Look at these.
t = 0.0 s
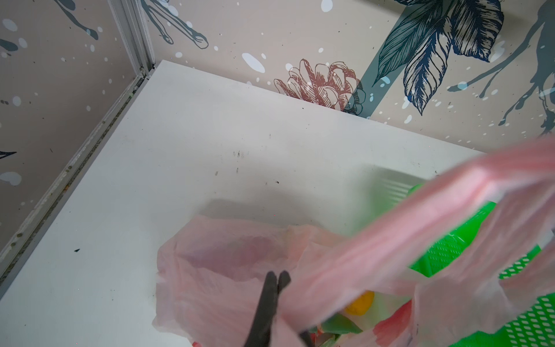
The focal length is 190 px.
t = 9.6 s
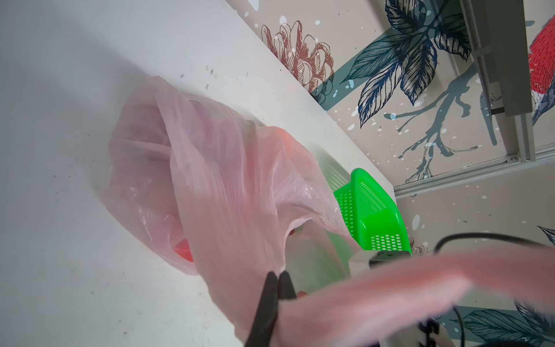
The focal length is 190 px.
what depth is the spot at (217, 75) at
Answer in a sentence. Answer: Along the camera's viewing axis, the spot at (217, 75) is 14.1 inches out.
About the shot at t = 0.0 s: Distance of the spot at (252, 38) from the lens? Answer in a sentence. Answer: Measured from the camera, the spot at (252, 38) is 18.0 inches away.
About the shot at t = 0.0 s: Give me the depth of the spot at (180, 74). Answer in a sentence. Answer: Relative to the camera, the spot at (180, 74) sits at a depth of 19.0 inches.
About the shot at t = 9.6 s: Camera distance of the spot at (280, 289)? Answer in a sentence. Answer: Relative to the camera, the spot at (280, 289) sits at a depth of 3.2 inches.
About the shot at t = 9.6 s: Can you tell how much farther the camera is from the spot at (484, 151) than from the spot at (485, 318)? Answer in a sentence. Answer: Depth-wise, the spot at (484, 151) exceeds the spot at (485, 318) by 4.6 inches.
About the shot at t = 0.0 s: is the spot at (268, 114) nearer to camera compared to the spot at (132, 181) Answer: no
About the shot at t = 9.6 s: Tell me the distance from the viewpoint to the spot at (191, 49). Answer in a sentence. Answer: The spot at (191, 49) lies at roughly 13.2 inches from the camera.
